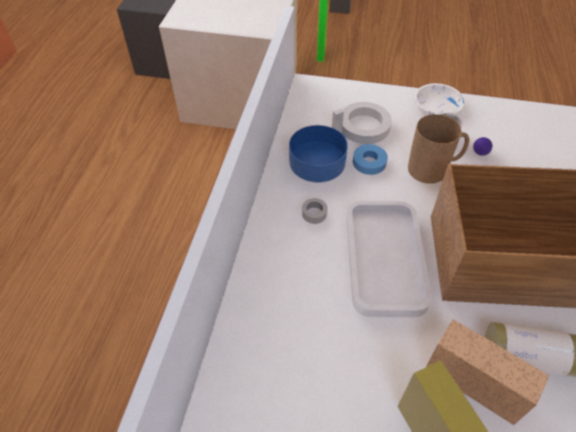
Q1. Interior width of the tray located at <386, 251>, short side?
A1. 11.2 centimeters

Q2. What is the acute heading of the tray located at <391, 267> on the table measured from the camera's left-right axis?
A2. 89 deg

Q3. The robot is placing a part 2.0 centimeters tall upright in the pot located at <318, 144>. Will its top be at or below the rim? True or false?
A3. true

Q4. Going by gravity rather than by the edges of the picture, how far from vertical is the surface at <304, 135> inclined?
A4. 1 deg

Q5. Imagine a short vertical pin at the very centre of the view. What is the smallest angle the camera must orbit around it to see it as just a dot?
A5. 39 deg

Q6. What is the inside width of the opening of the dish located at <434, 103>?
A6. 10.4 centimeters

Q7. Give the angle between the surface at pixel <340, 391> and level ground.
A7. 0 deg

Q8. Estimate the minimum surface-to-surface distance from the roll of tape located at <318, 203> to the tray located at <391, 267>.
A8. 3.8 centimeters

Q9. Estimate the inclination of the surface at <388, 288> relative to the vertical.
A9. 90 deg

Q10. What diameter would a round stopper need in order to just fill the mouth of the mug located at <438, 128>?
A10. 8.3 centimeters

